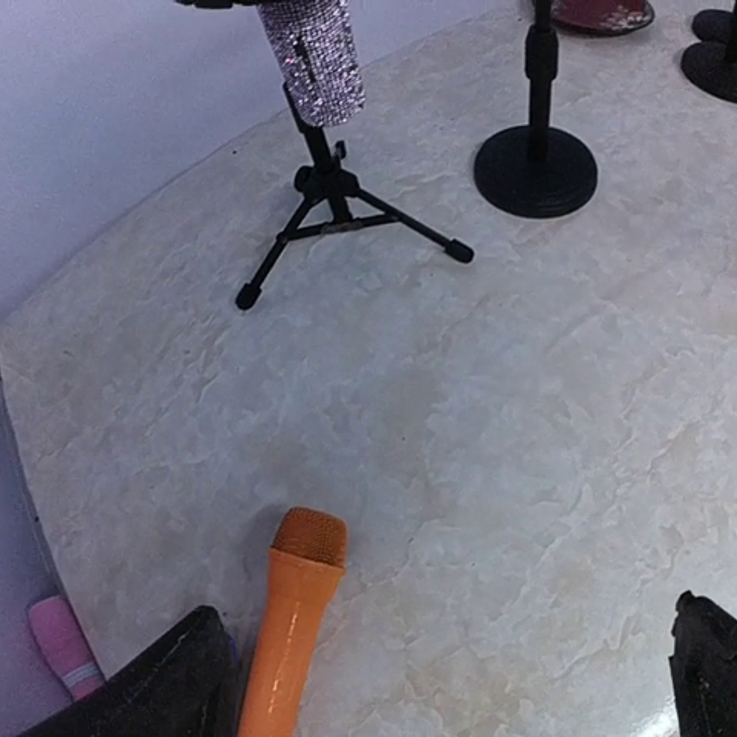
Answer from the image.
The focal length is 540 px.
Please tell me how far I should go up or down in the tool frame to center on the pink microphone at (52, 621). 22.1cm down
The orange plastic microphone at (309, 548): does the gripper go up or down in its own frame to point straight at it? down
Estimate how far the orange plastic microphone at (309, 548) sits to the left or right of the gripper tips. 7.9cm to the left
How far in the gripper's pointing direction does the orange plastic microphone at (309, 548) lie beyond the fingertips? 15.9cm
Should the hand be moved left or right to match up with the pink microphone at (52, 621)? left
